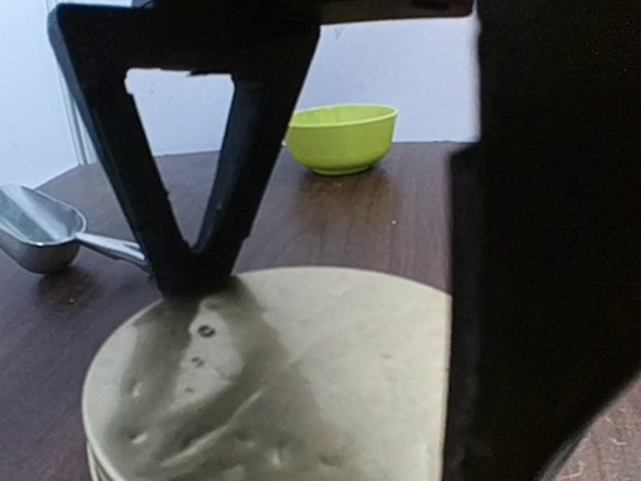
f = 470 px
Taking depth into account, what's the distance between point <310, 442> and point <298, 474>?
0.6 cm
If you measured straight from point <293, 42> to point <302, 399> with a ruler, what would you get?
8.6 cm
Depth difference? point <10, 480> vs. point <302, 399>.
6.0 cm
